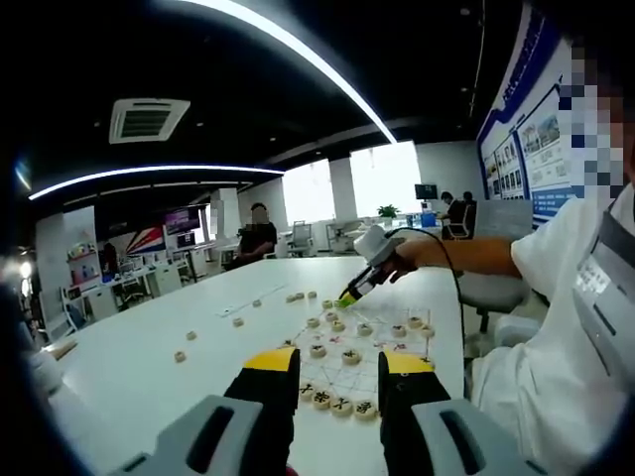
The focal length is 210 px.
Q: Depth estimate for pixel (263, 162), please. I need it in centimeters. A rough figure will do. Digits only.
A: 493
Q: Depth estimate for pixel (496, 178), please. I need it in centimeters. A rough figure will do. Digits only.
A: 259
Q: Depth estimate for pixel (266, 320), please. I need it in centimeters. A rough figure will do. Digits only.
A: 48
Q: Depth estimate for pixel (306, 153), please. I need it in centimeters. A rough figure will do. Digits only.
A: 463
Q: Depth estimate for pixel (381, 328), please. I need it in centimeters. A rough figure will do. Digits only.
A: 39
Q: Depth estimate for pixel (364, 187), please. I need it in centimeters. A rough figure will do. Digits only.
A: 477
